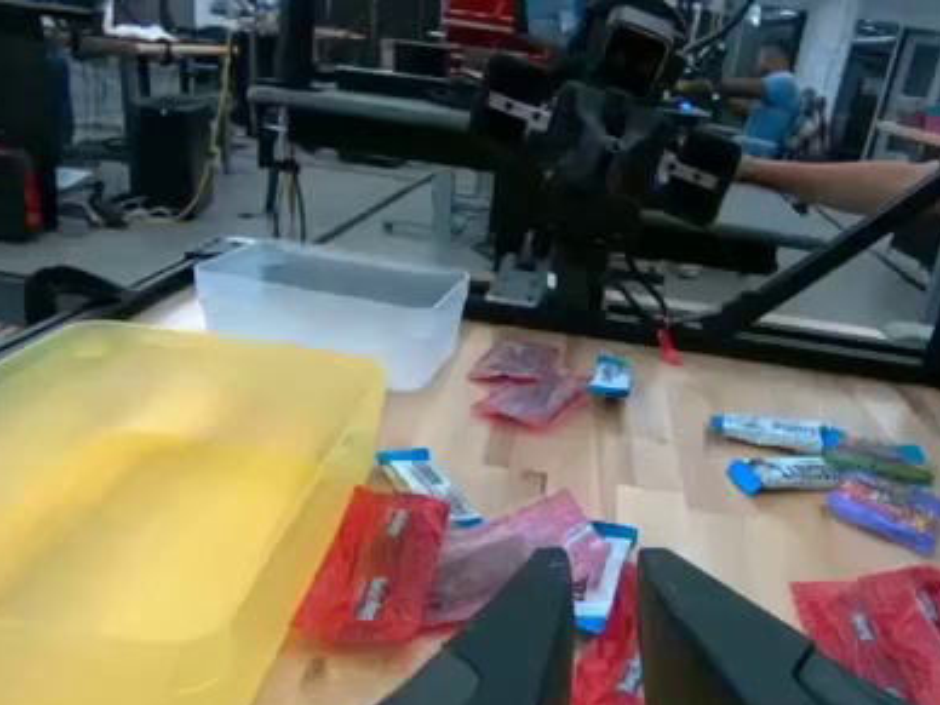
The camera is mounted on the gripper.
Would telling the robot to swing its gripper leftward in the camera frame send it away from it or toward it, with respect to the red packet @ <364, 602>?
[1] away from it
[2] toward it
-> 2
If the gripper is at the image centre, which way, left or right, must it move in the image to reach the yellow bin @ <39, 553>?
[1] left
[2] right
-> 1
